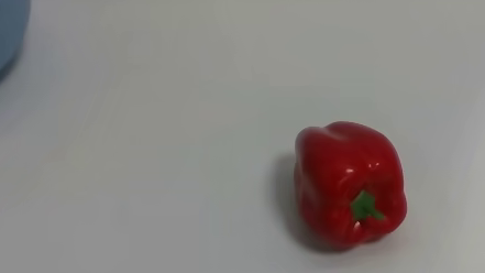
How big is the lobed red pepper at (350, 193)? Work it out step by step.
Physical span ≈ 8.6 cm
Edges: (336, 122), (361, 243)
Span in pixels = √((361 − 336)² + (243 − 122)²) = 124 px
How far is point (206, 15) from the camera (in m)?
0.609
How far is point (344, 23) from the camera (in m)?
0.612
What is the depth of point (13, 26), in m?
0.493
